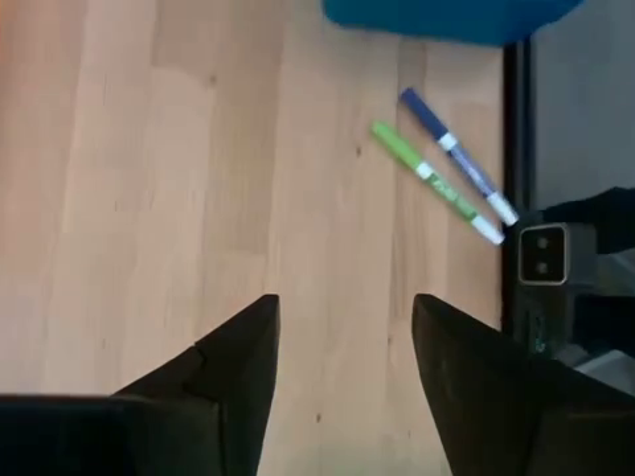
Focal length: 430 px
Find which of the point at <490, 217> and the point at <189, 245> lies farther from the camera. -> The more distant is the point at <490, 217>.
i need the depth for the point at <159, 122> -> Close to 11.7 inches.
Give the 3D distance separating the point at <490, 217> and the point at <143, 216>. -> That's roughly 10.5 inches.
dist the point at <159, 122> to the point at <287, 111>? -> Somewhere around 3.7 inches.
How far does the camera sit from the point at <189, 132>? -> It's about 11.9 inches away.
What's the distance to the point at <287, 111> from the camera position? -> Estimated at 12.7 inches.
The point at <189, 245> to the point at <74, 377>, how far? -> About 4.4 inches apart.
